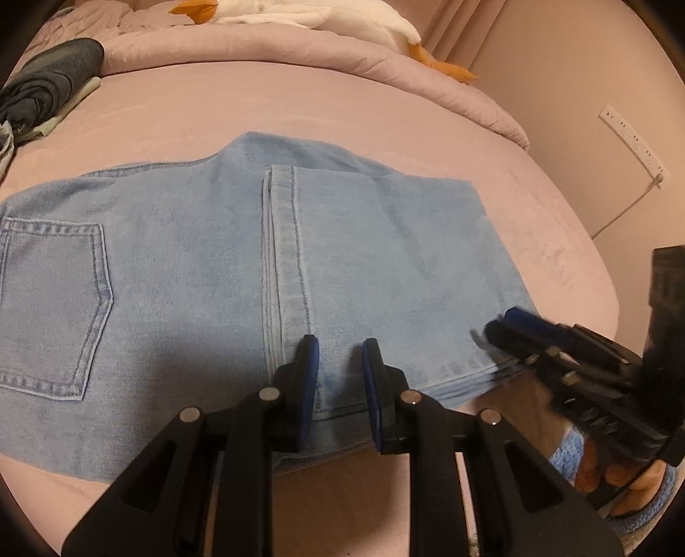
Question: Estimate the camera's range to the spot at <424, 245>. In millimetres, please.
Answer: 171 millimetres

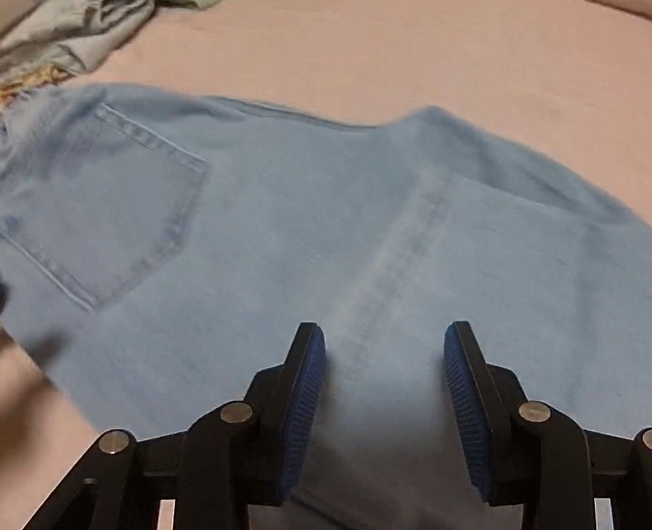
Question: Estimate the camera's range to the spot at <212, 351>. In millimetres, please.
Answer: 152 millimetres

